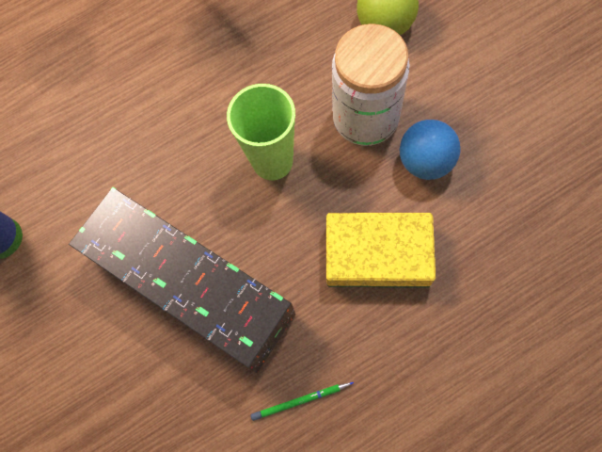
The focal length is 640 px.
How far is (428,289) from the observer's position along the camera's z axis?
2.189 feet

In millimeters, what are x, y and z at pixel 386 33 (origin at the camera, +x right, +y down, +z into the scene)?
(81, -184, 610)

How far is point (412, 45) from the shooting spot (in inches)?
29.65

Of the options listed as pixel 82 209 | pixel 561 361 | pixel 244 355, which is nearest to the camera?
pixel 244 355

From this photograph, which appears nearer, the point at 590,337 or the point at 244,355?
the point at 244,355

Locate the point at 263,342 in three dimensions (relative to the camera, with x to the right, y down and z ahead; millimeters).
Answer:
(-35, 108, 593)

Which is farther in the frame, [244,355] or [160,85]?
[160,85]

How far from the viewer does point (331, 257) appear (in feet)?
2.114

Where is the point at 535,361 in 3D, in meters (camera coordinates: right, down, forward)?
(0.235, 0.135, 0.640)

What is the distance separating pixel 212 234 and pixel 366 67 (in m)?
0.245

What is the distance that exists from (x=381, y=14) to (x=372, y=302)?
31.6 centimetres

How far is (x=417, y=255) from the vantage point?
25.20 inches

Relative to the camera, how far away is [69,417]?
64.9cm

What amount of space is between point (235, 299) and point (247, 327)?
0.029m

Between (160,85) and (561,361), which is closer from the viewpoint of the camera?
(561,361)

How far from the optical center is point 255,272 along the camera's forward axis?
2.240 feet

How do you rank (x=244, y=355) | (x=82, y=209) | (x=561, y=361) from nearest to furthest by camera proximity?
(x=244, y=355), (x=561, y=361), (x=82, y=209)

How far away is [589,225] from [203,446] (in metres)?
0.460

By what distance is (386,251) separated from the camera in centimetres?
64.3

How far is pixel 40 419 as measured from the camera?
2.132ft

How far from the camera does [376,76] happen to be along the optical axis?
0.597 meters

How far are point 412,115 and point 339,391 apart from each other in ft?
1.039

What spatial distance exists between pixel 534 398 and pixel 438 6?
18.10 inches
